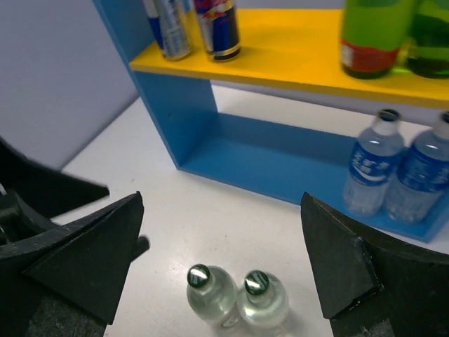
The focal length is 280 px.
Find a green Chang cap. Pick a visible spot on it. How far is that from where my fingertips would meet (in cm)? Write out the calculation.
Where the fingertips would meet: at (220, 201), depth ≈ 14.9 cm
Green Chang cap: at (198, 275), depth ≈ 30.9 cm
Ahead = object depth - fingertip depth = 30.9 - 14.9 = 16.0 cm
Right of the fingertips ≈ -3.0 cm
Down from the fingertips ≈ 10.3 cm
Straight-line distance = √(ahead² + right² + down²) = √(16.0² + (-3.0)² + 10.3²) = 19.3 cm
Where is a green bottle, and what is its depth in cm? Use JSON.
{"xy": [376, 24], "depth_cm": 26.0}
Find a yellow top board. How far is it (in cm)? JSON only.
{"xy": [290, 45], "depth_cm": 38.1}
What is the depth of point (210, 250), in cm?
50.4
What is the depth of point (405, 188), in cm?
40.2
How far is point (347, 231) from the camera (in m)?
0.09
